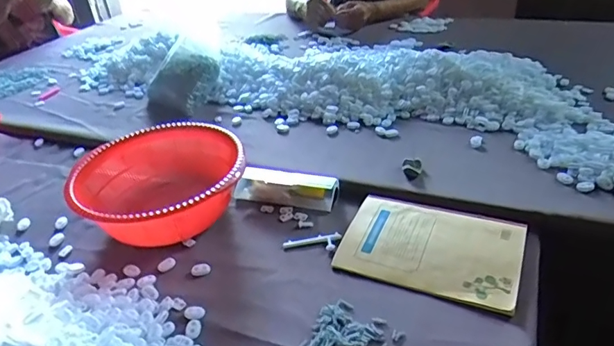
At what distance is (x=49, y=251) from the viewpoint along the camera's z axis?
664 millimetres

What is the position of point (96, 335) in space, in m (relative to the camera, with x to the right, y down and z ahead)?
(-0.215, 0.165, 0.484)

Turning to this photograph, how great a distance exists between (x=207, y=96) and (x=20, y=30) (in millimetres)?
1010

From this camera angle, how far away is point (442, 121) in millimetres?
861

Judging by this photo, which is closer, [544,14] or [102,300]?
[102,300]

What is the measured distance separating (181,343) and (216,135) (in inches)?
13.09

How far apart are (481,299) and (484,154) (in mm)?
299

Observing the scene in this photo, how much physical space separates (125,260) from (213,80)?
1.595 feet

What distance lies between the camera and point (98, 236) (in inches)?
26.65

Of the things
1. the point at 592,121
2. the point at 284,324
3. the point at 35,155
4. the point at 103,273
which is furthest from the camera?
the point at 35,155

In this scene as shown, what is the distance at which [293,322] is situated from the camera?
1.711 ft

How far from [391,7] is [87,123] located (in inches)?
38.15

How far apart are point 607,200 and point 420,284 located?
0.951ft

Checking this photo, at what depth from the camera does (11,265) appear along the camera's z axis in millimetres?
636

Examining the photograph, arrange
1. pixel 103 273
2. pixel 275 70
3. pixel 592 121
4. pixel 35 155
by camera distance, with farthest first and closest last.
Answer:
pixel 275 70
pixel 35 155
pixel 592 121
pixel 103 273

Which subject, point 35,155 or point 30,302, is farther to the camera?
point 35,155

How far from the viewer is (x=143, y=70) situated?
1184mm

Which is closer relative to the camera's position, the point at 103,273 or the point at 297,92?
the point at 103,273

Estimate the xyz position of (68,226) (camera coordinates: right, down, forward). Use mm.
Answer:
(-357, 81, 711)

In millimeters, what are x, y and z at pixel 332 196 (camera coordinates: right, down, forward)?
(38, 34, 694)

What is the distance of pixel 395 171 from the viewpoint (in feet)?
2.422

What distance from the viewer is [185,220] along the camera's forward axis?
23.86 inches

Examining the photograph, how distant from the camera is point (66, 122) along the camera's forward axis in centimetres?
102.5
